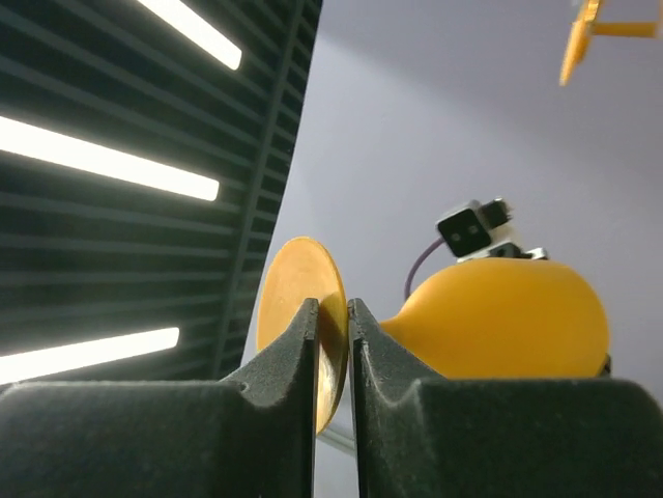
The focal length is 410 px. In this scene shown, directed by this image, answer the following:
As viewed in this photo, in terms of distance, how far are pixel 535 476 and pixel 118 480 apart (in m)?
0.03

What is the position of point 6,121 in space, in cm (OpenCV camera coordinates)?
(-117.0, -46.7, 141.5)

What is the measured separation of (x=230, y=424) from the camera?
4.0cm

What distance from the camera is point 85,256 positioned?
1832mm

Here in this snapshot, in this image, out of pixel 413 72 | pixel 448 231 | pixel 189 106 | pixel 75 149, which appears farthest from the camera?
pixel 189 106

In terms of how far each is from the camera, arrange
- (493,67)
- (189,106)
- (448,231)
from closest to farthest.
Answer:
(448,231) → (493,67) → (189,106)

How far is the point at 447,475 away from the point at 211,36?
248.0cm

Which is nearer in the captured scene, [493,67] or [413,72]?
[493,67]

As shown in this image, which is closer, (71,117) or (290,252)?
(290,252)

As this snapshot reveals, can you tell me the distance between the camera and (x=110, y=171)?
1795 millimetres

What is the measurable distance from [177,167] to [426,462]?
7.741 feet

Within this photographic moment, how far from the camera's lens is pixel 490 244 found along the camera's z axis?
36.4 cm

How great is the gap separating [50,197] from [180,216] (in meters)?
0.70

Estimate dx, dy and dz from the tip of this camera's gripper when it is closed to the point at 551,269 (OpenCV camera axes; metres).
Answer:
(0.130, -0.007, 0.094)

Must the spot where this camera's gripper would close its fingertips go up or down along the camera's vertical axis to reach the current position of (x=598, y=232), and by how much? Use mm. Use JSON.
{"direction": "up", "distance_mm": 57}

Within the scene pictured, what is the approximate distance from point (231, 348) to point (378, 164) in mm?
2371

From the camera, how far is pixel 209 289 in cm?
262.9

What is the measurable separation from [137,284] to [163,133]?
79.3cm

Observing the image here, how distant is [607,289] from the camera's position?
0.75 meters

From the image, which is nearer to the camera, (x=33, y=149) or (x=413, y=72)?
(x=413, y=72)

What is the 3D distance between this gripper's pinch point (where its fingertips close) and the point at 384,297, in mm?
797

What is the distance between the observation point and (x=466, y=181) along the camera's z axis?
86.2 cm

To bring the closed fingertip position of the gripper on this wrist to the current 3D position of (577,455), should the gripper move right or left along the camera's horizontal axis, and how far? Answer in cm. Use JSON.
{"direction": "right", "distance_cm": 1.9}

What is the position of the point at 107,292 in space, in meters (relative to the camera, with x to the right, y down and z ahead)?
(-1.136, 0.184, 1.980)

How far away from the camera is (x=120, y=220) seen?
6.372 ft

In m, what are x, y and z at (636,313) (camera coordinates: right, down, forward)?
(0.545, 0.108, 0.734)

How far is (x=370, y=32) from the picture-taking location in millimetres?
956
